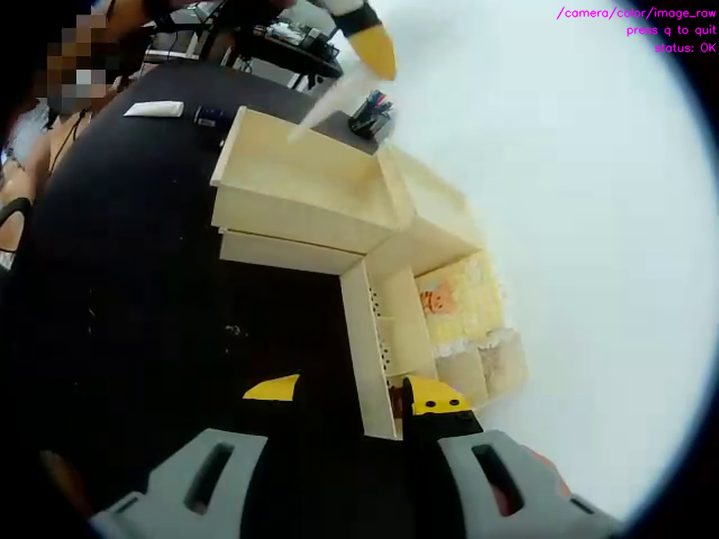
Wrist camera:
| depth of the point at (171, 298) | 17.8 centimetres |
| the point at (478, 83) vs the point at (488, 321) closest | The point at (488, 321) |
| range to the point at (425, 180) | 30.7 centimetres |
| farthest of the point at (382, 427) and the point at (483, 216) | The point at (483, 216) |
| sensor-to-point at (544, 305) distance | 26.9 centimetres |
